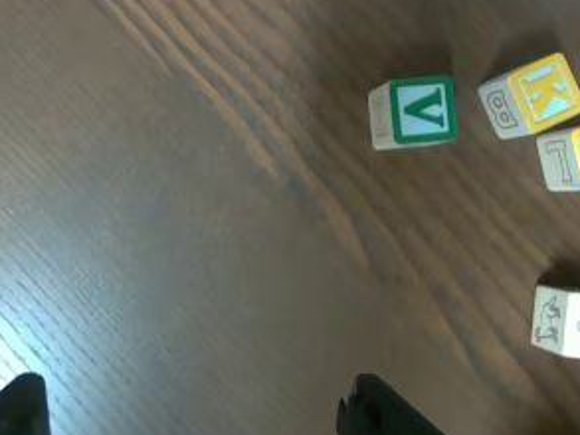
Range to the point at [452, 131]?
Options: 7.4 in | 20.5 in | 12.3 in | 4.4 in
12.3 in
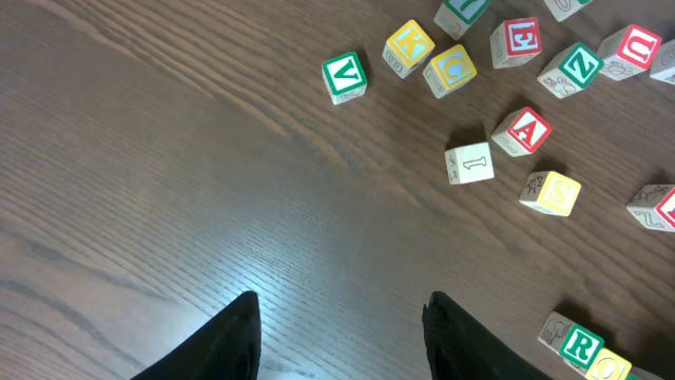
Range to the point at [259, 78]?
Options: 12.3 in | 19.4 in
12.3 in
